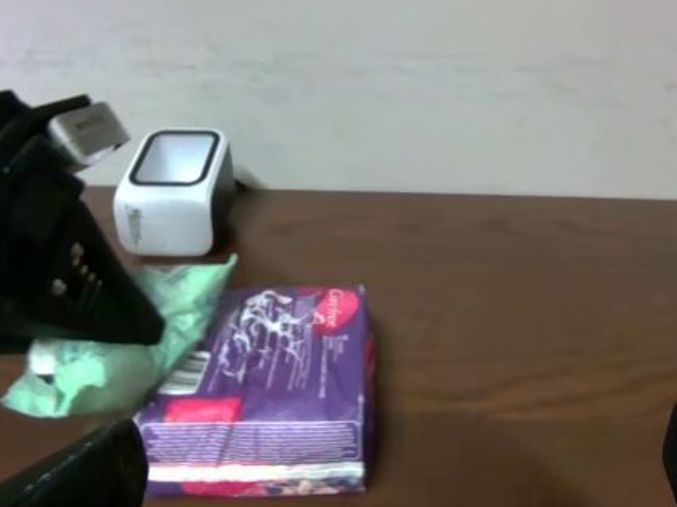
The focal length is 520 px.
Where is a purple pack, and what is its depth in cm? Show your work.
Pixel: (256, 420)
Edges: (157, 394), (369, 390)
Span in pixels = √((369 - 157)² + (394 - 390)²) = 212 px
True span ≈ 10.4 cm
Distance = focal length × true span / span in pixels = 520 × 10.4 / 212 = 25.5 cm
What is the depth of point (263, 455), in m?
0.247
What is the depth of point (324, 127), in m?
0.570
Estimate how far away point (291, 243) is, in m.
0.499
